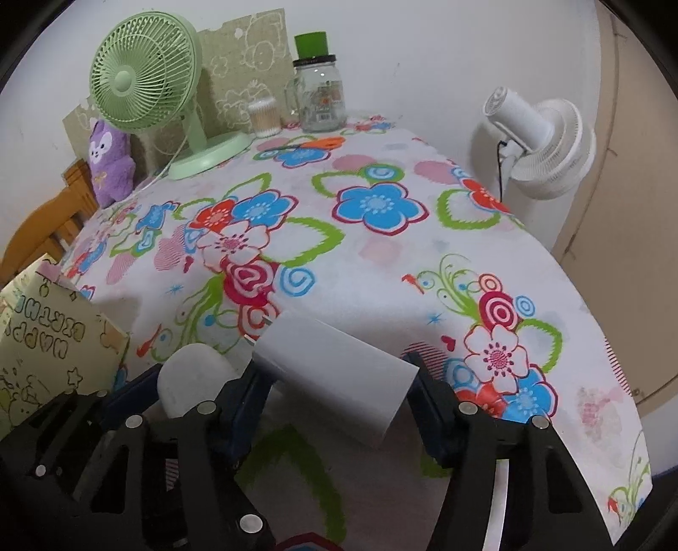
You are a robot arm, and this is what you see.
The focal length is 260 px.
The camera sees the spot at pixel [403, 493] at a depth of 0.085 m.
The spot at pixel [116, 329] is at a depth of 0.142 m.
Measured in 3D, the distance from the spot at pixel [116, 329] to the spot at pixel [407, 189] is 0.278 m.
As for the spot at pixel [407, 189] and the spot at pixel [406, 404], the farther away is the spot at pixel [407, 189].
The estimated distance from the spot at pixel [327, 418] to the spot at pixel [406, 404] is 0.039 m.
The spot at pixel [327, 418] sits 0.097 m from the camera.
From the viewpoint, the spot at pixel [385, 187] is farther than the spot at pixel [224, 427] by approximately 0.167 m.
